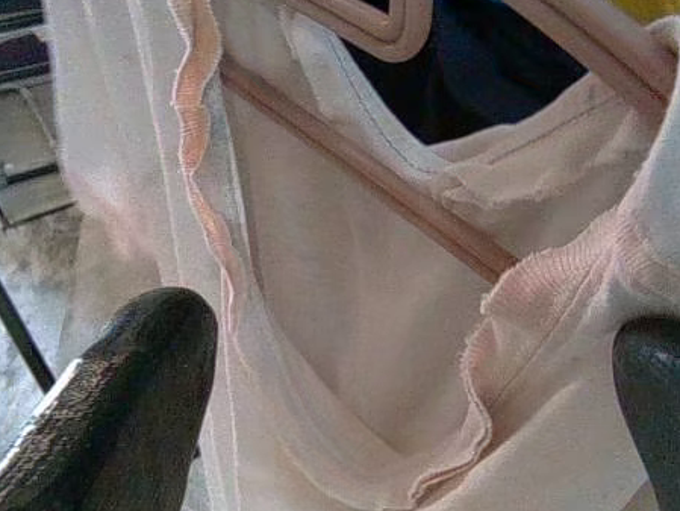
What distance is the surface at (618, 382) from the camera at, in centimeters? 9.3 centimeters
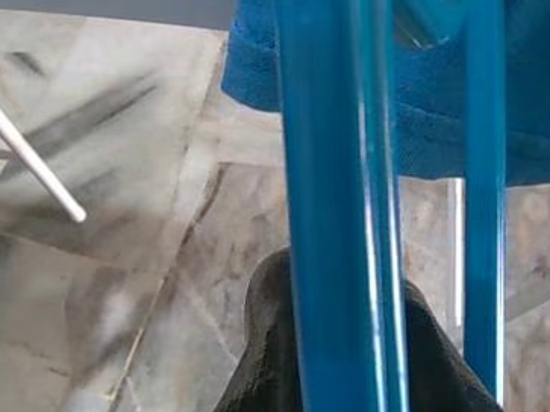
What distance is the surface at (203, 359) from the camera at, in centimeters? 84.0 centimeters
